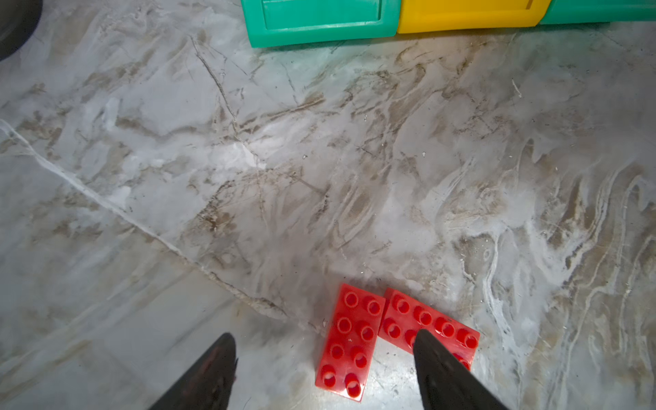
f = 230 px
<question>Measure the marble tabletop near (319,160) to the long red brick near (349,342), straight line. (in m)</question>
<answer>0.132</answer>
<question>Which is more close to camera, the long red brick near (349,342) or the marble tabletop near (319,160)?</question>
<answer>long red brick</answer>
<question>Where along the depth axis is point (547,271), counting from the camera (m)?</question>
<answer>0.184</answer>
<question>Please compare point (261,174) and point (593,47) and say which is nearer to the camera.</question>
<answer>point (261,174)</answer>
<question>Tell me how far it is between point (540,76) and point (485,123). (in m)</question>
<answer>0.075</answer>
